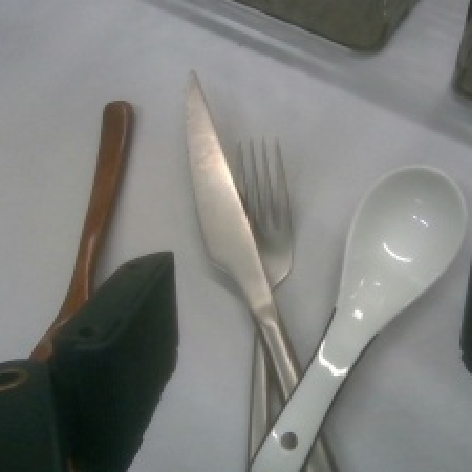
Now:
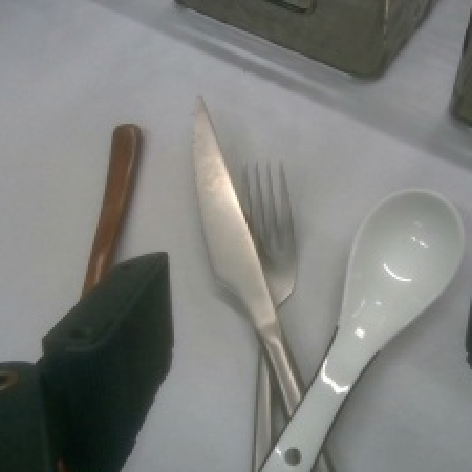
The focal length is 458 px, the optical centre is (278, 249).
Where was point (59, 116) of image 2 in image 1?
[49, 93]
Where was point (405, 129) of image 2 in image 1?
[406, 104]
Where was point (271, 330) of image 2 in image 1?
[267, 312]
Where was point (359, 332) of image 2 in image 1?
[358, 313]
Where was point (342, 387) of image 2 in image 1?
[340, 369]
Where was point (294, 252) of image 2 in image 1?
[291, 232]
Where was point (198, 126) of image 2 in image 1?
[191, 102]
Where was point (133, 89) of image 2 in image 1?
[124, 65]
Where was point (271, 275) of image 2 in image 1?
[267, 256]
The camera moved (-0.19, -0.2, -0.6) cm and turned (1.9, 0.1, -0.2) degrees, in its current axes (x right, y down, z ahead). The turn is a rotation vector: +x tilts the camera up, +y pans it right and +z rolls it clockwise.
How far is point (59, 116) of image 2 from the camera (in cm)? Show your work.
In image 1: (49, 93)
Lens distortion: small
Corrected for the turn = (49, 93) rotated by (-1.9, -0.1, 0.2) degrees = (51, 109)
Shift in x = 51 - 59 = -8 px, too small to triangulate
Estimated depth ≈ 26.6 cm
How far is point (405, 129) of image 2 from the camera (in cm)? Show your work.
In image 1: (406, 104)
Lens distortion: small
Corrected for the turn = (406, 104) rotated by (-1.9, -0.1, 0.2) degrees = (404, 121)
Shift in y = 121 - 129 = -8 px, too small to triangulate
Estimated depth ≈ 22.6 cm
